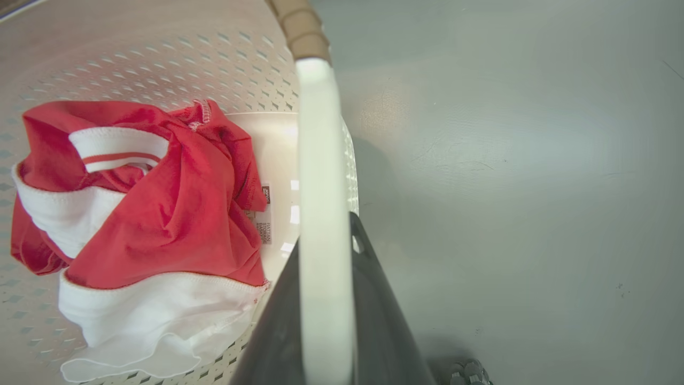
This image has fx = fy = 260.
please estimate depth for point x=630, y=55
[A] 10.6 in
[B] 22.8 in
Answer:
[A]
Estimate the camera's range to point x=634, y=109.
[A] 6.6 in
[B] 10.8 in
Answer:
[B]
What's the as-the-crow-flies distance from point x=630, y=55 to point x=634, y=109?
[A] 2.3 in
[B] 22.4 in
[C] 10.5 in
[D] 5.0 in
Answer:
[A]
